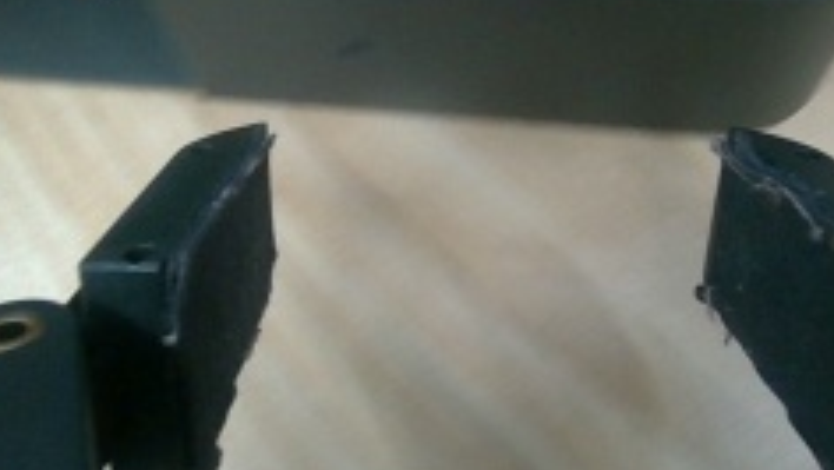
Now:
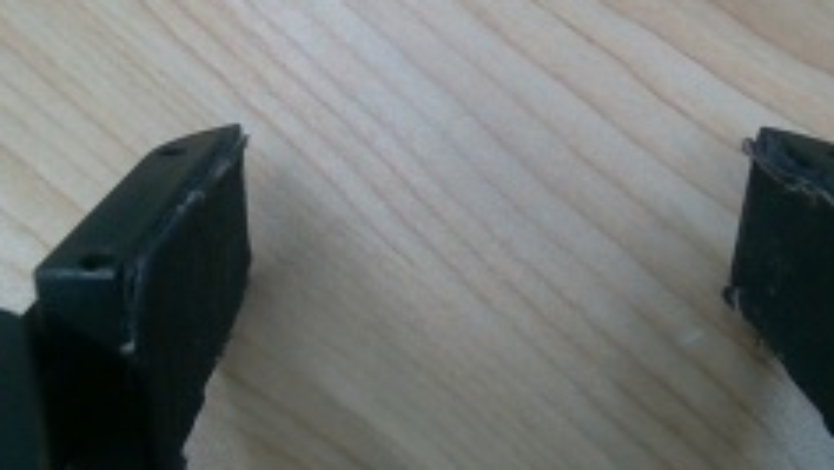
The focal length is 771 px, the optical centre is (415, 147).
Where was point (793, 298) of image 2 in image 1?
on the gripper
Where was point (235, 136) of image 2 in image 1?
on the gripper
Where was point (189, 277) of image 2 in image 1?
on the gripper
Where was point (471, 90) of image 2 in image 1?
hidden
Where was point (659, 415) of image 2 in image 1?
out of view
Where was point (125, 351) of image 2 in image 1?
on the gripper
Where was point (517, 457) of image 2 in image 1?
out of view
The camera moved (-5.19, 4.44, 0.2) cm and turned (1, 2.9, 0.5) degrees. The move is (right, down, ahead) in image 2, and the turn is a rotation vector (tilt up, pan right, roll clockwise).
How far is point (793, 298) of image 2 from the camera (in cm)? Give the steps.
Match in image 1: it moves with the camera, so can't triangulate
Depth ≈ 7.9 cm
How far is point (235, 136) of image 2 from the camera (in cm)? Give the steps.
Match in image 1: it moves with the camera, so can't triangulate
Depth ≈ 8.6 cm
